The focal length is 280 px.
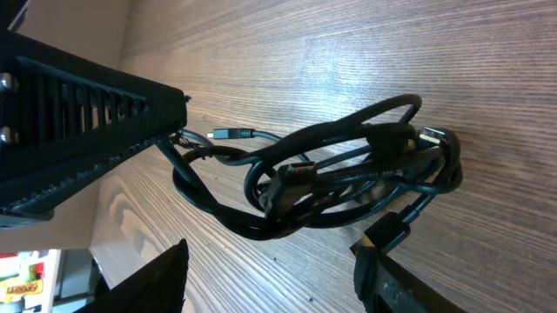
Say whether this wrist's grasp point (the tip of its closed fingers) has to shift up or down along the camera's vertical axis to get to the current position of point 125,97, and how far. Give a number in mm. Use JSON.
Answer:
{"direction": "up", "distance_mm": 59}

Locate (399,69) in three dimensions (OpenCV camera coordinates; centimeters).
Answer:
(9.3, -6.5, 20.9)

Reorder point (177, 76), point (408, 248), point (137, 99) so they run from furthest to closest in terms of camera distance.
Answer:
point (177, 76), point (408, 248), point (137, 99)

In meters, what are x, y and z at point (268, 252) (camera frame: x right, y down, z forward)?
(-0.007, 0.098, 0.287)

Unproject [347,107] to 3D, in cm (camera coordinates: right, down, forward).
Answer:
(6.1, -4.1, 23.8)

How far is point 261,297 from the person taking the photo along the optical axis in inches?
11.33

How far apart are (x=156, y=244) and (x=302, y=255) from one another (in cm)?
31.3

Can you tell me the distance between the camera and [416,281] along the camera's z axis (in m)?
0.069

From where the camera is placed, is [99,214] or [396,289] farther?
[99,214]

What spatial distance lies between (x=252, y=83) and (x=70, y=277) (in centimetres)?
227.2

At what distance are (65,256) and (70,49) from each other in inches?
70.35

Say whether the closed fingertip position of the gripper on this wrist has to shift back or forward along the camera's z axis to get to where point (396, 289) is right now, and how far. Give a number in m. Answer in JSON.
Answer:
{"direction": "back", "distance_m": 0.025}

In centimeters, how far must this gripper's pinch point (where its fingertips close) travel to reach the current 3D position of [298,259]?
17.5

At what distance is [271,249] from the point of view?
28.4cm

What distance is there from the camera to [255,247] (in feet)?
0.987

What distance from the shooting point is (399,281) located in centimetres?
6.8

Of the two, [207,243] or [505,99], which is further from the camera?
[207,243]

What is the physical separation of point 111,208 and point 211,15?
0.496 meters

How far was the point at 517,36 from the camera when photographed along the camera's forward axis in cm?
16.3

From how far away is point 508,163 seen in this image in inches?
6.29

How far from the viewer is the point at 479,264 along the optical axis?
16.5 cm

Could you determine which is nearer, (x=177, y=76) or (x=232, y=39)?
(x=232, y=39)

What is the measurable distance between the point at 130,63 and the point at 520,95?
70.6 centimetres

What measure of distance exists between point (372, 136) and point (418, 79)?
0.093m

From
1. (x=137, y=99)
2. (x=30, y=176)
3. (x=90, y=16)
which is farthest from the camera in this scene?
(x=90, y=16)

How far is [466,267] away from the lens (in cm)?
16.9

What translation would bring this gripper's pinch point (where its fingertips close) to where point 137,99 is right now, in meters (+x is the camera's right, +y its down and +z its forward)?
(-0.059, -0.059, 0.025)
